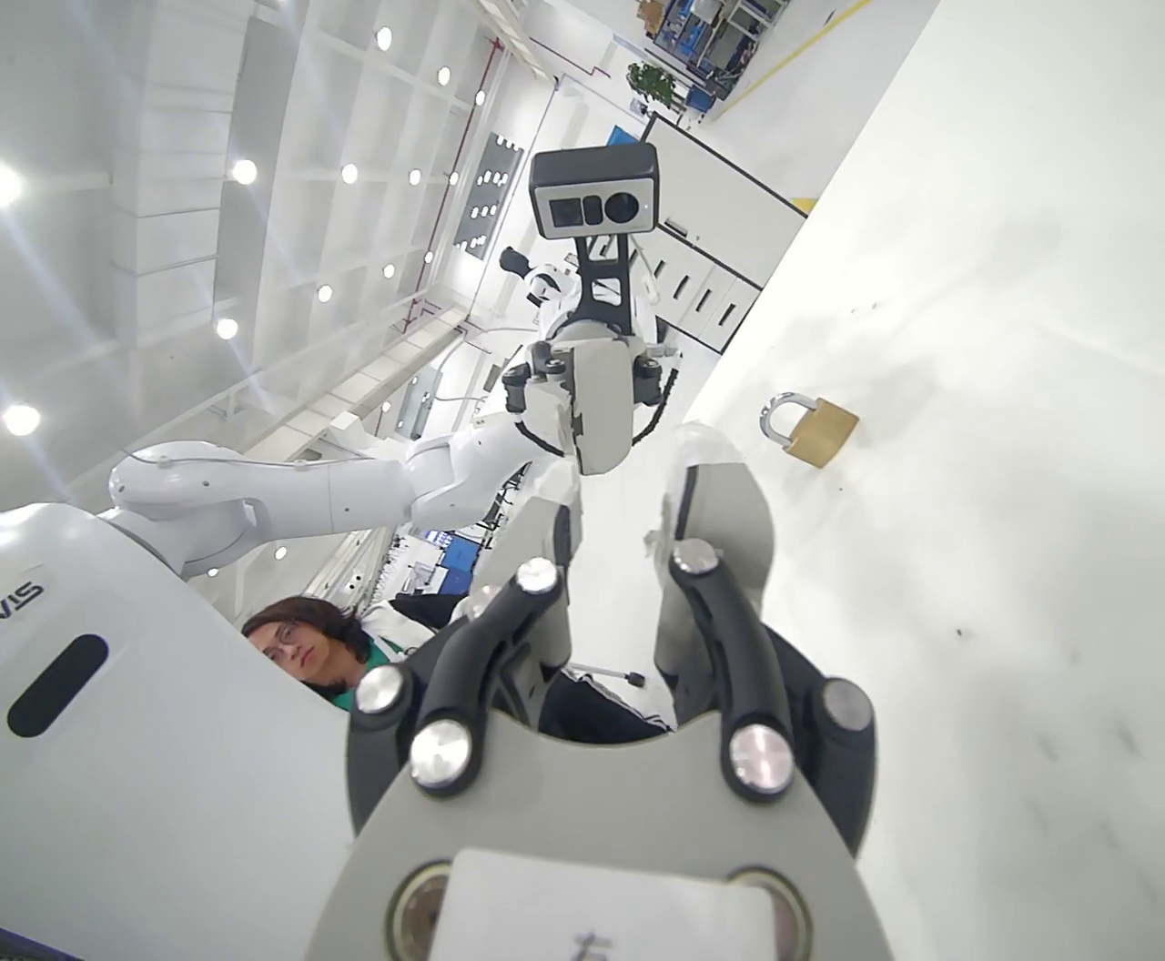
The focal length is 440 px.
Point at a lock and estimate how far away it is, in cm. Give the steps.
Position in the image: (814, 429)
Edges: (789, 454), (819, 397)
Apparent size = sqrt((819 - 789)^2 + (454 - 397)^2) = 64 px
Actual size: about 4.5 cm
Distance = focal length * actual size / apparent size = 440 * 4.5 / 64 = 30.9 cm
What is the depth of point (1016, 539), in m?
0.179
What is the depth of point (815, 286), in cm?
42.0
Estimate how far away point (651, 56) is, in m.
5.152
